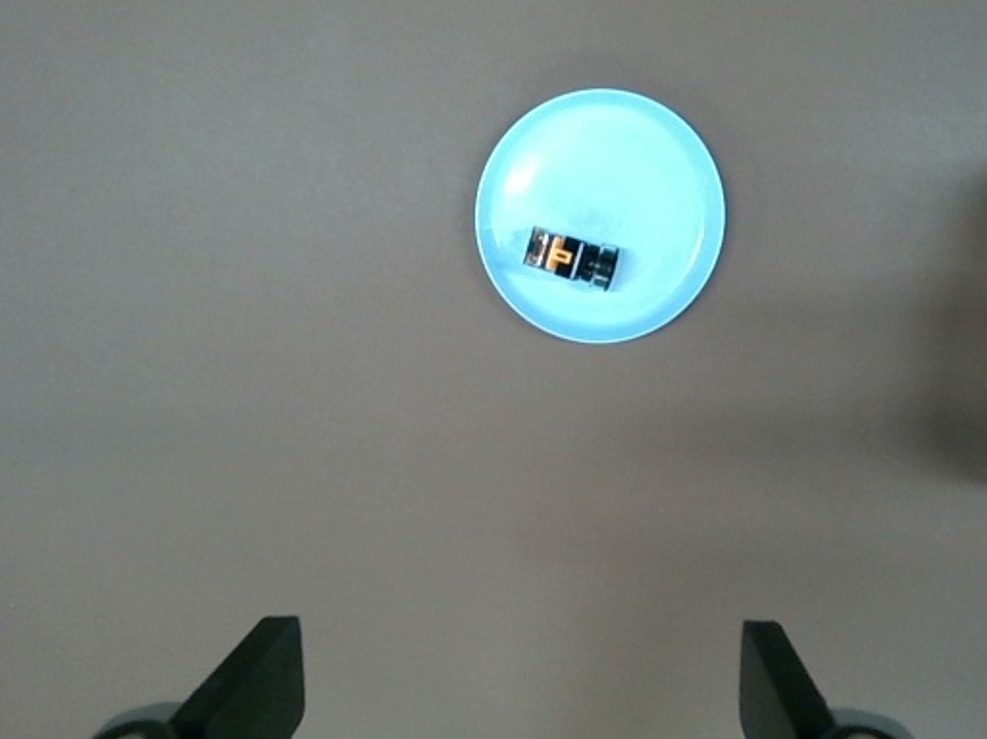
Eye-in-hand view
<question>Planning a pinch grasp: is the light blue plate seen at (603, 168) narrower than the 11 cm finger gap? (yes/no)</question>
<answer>no</answer>
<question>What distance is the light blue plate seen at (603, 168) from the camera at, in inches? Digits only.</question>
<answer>22.1</answer>
